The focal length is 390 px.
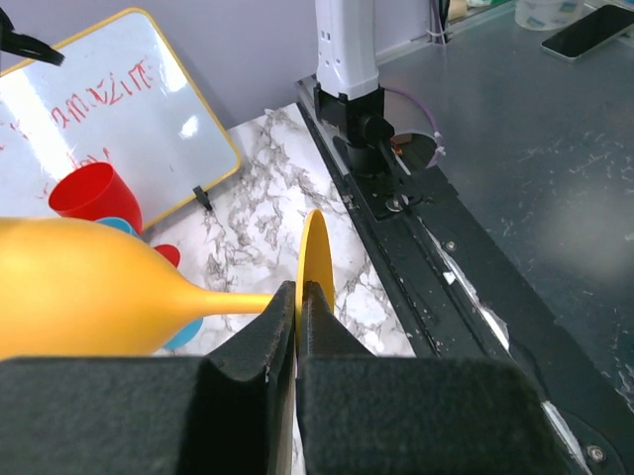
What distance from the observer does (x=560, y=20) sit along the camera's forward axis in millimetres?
681

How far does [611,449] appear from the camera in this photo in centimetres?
32.1

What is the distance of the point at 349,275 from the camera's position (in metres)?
0.489

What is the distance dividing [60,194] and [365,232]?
0.383m

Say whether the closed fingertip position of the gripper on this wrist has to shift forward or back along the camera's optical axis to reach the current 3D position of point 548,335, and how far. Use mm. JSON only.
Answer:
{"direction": "forward", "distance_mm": 238}

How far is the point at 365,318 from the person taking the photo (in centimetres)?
44.9

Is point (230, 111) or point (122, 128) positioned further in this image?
point (230, 111)

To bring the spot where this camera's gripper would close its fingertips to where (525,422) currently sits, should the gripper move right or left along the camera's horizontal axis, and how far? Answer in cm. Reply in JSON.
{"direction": "right", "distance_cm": 2.3}

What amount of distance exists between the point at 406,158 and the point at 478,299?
25.3 centimetres

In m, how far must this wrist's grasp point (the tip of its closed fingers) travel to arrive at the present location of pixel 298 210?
0.435

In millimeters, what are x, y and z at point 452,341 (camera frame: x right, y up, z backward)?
(139, -105, -409)

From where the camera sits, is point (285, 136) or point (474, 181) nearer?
point (474, 181)

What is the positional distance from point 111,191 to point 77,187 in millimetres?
71

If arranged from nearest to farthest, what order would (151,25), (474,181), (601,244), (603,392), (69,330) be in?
(69,330) < (603,392) < (601,244) < (474,181) < (151,25)

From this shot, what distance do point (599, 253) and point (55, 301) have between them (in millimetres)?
496

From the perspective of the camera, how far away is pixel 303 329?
0.099 metres

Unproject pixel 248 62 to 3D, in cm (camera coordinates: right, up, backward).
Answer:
(-13.6, 33.9, -72.7)

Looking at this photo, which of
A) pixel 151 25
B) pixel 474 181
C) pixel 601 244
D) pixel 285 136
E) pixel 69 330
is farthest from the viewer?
pixel 285 136

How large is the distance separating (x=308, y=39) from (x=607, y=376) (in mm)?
695

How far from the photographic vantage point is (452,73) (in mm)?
687

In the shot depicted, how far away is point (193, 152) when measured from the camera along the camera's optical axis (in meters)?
0.613

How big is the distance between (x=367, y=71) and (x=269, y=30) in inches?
13.97

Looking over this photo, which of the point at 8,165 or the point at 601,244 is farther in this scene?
the point at 8,165

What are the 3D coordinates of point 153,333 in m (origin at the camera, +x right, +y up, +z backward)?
(-0.070, -0.038, -0.161)

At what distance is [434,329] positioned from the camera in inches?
16.59

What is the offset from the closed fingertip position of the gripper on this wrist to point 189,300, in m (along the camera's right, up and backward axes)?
(-0.048, -0.005, -0.013)

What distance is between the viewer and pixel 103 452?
0.096ft
